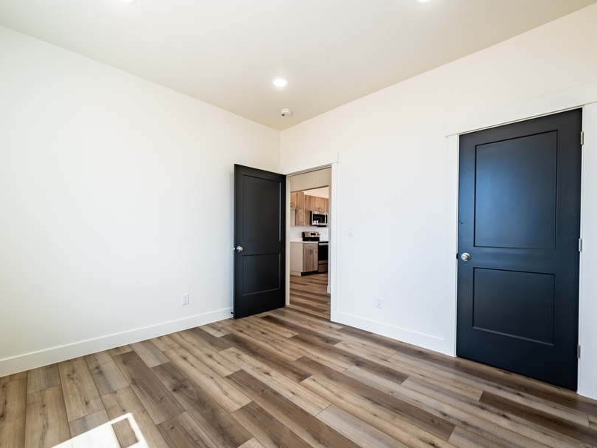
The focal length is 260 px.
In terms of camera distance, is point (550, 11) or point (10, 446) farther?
point (550, 11)

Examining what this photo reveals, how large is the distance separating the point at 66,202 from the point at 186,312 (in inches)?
65.3

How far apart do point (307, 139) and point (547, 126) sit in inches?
102

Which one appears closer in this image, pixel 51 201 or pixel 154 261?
pixel 51 201

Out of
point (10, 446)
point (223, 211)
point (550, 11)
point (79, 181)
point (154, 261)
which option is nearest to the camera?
point (10, 446)

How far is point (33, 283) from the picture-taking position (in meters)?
2.18

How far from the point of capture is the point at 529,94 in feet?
7.13

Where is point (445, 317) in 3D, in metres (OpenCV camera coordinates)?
(1.40, 0.90, 2.49)

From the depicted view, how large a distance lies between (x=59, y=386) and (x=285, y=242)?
2880 millimetres

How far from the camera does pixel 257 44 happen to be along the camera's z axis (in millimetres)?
2356

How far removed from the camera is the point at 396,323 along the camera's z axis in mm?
2831

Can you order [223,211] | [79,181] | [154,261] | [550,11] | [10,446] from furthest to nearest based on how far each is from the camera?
[223,211], [154,261], [79,181], [550,11], [10,446]

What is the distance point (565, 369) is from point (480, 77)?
245 centimetres

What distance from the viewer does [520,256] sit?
7.10 ft

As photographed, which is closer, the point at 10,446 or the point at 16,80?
the point at 10,446

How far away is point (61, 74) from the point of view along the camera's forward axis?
2399 millimetres

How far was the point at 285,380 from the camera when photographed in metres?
2.01

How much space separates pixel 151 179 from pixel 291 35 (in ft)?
6.55

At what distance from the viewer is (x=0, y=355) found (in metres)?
2.03

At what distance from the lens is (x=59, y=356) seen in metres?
2.26

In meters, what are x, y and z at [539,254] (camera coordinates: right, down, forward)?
(1.89, 0.25, 2.08)

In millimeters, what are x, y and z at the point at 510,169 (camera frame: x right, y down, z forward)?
(1769, -445, 2243)

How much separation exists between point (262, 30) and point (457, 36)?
1601 mm
